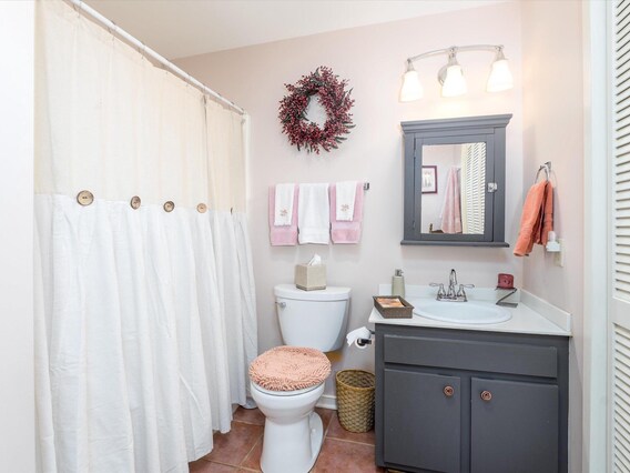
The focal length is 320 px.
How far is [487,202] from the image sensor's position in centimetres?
171

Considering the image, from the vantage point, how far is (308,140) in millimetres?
2006

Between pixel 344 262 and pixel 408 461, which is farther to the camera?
pixel 344 262

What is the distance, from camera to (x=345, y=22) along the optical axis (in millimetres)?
1927

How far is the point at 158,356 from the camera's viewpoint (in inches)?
52.6

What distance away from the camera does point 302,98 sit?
1988 millimetres

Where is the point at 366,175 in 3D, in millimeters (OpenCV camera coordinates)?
(321, -375, 1961)

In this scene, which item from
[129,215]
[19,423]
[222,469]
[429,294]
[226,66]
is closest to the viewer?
[19,423]

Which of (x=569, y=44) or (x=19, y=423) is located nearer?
(x=19, y=423)

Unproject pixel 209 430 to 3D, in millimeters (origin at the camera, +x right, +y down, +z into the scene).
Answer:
(-502, 920, 1511)

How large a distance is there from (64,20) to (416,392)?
6.32 ft

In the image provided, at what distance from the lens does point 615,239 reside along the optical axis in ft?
3.37

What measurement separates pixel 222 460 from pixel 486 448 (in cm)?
125

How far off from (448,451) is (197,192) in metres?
1.69

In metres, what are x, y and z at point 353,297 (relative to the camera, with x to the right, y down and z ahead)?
(0.24, 0.38, 2.00)

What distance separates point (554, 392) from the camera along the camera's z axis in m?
1.26

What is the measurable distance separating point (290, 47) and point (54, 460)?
7.58ft

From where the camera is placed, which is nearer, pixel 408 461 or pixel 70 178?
pixel 70 178

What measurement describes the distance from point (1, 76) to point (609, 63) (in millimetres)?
1795

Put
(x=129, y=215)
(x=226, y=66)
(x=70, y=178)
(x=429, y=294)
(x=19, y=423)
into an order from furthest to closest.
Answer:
1. (x=226, y=66)
2. (x=429, y=294)
3. (x=129, y=215)
4. (x=70, y=178)
5. (x=19, y=423)

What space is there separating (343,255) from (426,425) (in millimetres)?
998

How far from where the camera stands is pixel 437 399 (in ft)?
4.57
